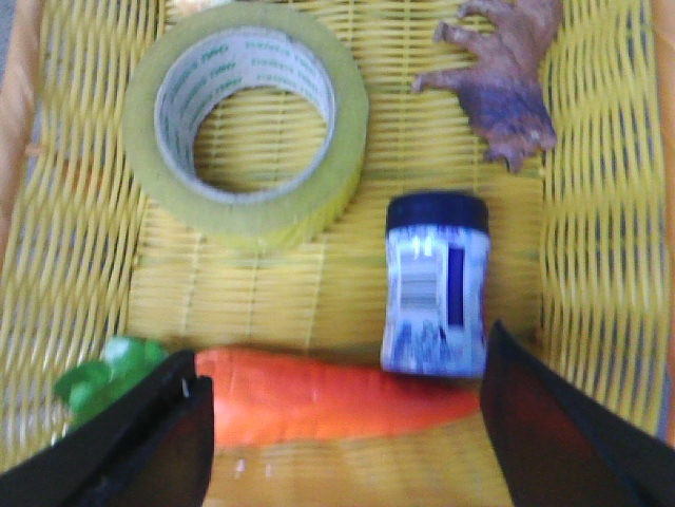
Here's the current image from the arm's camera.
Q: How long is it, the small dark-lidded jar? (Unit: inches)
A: 3.1 in
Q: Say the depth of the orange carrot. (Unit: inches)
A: 8.9 in
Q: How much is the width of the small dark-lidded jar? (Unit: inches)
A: 1.7 in
